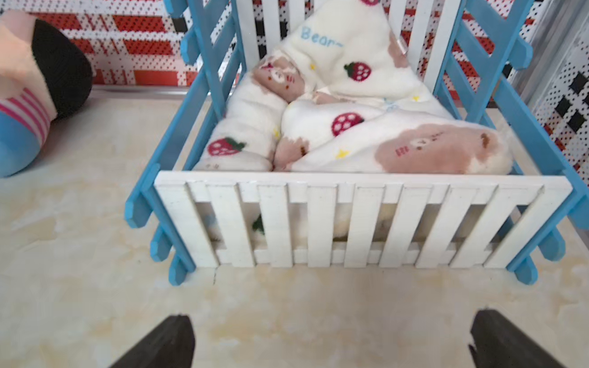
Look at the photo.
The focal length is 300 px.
Of the two, the spot at [222, 229] and the spot at [109, 283], the farther is the spot at [109, 283].
In this image, the depth of the spot at [78, 366] is roughly 240 mm.
The spot at [52, 303] appears at a camera distance of 271 mm.
The photo places the spot at [540, 302] at a depth of 247 mm.
Between the spot at [540, 27] and the spot at [471, 35], the lens is nearest to the spot at [471, 35].
The direct distance between the spot at [222, 229] and the spot at [540, 27] works out to 486 mm.
